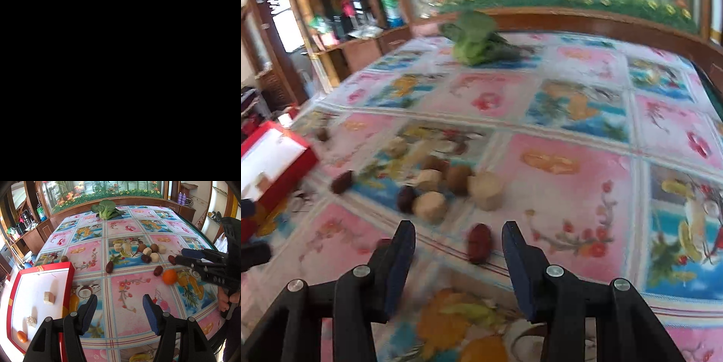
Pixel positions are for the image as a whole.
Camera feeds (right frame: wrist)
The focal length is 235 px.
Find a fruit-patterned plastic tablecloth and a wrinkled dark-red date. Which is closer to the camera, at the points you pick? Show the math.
Fruit-patterned plastic tablecloth: at (575, 174), depth: about 18.6 cm
Wrinkled dark-red date: at (478, 243), depth: about 14.8 cm
Compare the depths: 14.8 < 18.6
Answer: wrinkled dark-red date
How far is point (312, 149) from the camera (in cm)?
27.8
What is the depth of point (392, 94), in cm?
38.8
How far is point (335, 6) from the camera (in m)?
1.605
